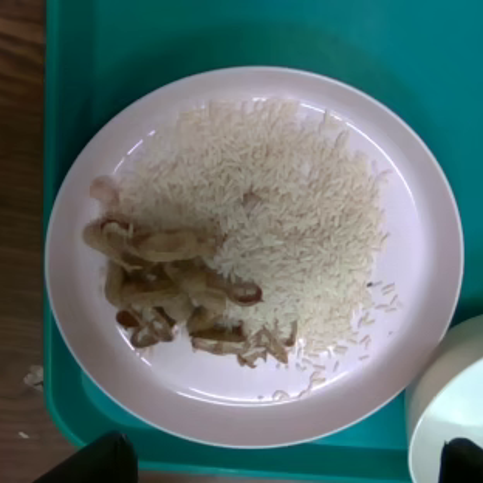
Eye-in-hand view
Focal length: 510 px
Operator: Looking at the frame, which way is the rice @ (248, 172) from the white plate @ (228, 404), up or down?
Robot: up
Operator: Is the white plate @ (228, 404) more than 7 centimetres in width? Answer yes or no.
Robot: yes
